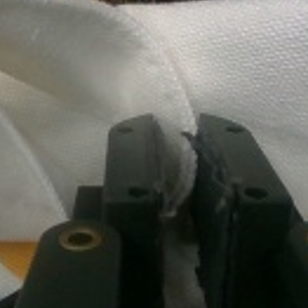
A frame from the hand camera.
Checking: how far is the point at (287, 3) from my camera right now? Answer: 3.8 inches
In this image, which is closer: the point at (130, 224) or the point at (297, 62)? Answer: the point at (130, 224)
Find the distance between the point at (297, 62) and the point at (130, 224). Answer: 1.9 inches
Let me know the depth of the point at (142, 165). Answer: 3.2 inches
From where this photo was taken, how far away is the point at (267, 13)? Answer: 3.9 inches
